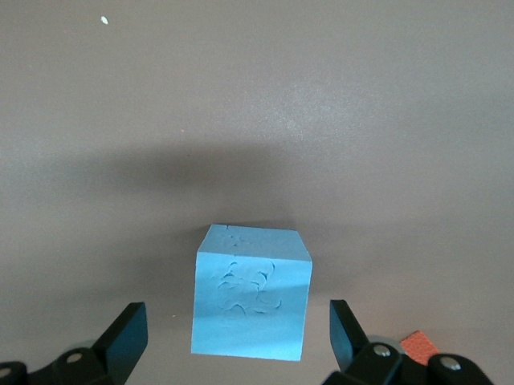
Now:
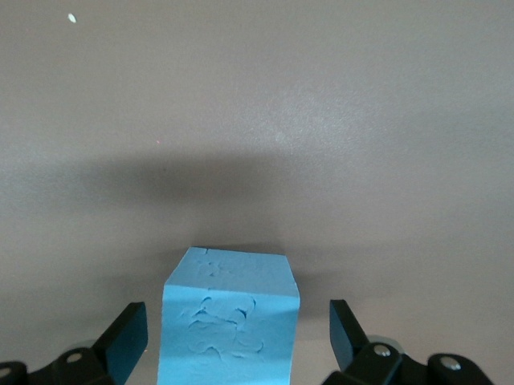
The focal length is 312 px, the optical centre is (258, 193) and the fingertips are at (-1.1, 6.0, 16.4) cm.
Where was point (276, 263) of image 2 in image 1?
[289, 236]
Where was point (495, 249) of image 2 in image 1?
[485, 223]
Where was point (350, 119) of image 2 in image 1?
[354, 107]
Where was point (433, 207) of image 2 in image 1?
[428, 186]
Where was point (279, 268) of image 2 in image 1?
[292, 240]
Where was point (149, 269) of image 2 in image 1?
[176, 244]
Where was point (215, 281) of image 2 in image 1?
[239, 249]
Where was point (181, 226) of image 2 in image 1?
[204, 206]
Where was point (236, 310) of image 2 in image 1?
[258, 273]
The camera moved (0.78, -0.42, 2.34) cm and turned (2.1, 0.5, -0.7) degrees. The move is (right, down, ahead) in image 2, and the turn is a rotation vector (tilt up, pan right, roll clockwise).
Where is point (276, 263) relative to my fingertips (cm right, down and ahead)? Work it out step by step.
Same point in image 1: (289, 236)
Lens distortion: small
Corrected for the turn = (289, 236) rotated by (-2.1, -0.5, 0.7) degrees = (286, 248)
Parallax in y = 248 - 263 = -15 px
Pixels from centre = 248 - 193 = 55 px
Depth = (focal length * move down - pixels from centre * move ahead) / parallax = (312 * (-0.42) - 55 * 2.34) / (-15) = (-131.04 - 128.7) / (-15) = -259.74 / (-15) = 17.3 cm
Right of the camera = (x - centre x) * depth / focal length = (276 - 258) * 17.3 / 312 = 1.0 cm
Down from the camera = (y - centre y) * depth / focal length = (263 - 193) * 17.3 / 312 = 3.9 cm
Offset = (right, down, depth) - fingertips = (1.0, 3.9, 17.3) - (-1.1, 6.0, 16.4) = (2.1, -2.1, 0.9) cm
Between the fingers? no
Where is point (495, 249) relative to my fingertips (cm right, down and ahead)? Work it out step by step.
Same point in image 1: (485, 223)
Lens distortion: small
Corrected for the turn = (485, 223) rotated by (-2.1, -0.5, 0.7) degrees = (481, 237)
Parallax in x = 481 - 495 = -14 px
Pixels from centre = 481 - 258 = 223 px
Depth = (focal length * move right - pixels from centre * move ahead) / parallax = (312 * 0.78 - 223 * 2.34) / (-14) = (243.36 - 521.82) / (-14) = -278.46 / (-14) = 19.9 cm
Right of the camera: about 15.3 cm
Down from the camera: about 3.6 cm
Offset = (right, down, depth) - fingertips = (15.3, 3.6, 19.9) - (-1.1, 6.0, 16.4) = (16.4, -2.4, 3.5) cm
Between the fingers? no
